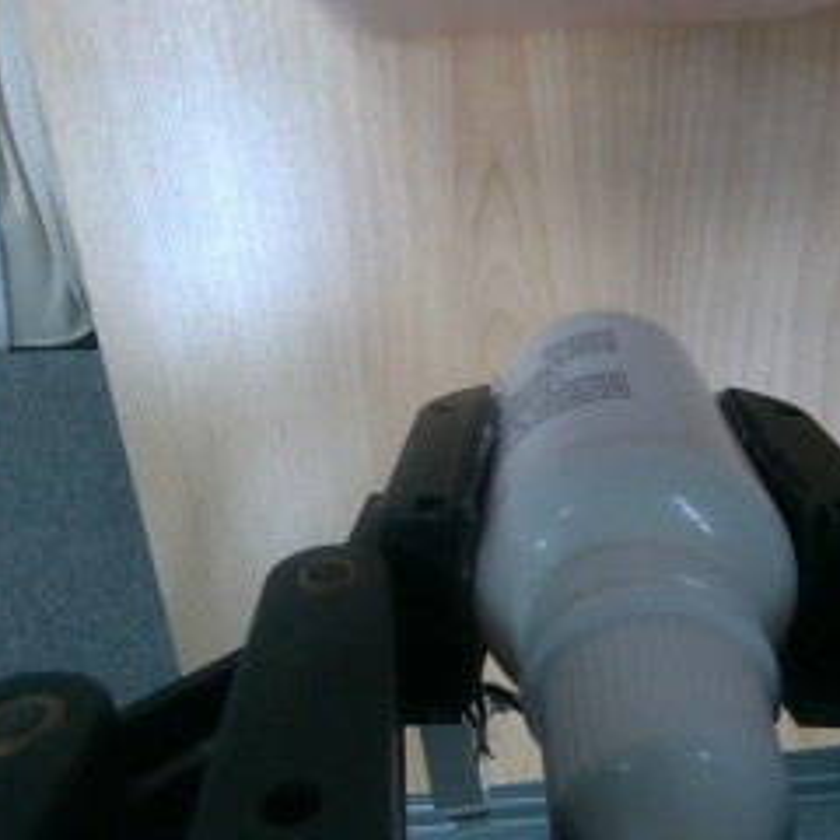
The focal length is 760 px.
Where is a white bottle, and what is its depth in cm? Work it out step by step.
Position in the image: (638, 554)
Edge pixels: (477, 575), (792, 575)
Apparent span = 792 - 477 = 315 px
Physical span ~ 3.1 cm
Distance = focal length * physical span / apparent span = 760 * 3.1 / 315 = 7.5 cm
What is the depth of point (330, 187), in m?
0.227
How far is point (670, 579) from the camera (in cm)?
6.6
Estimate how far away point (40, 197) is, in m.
0.255
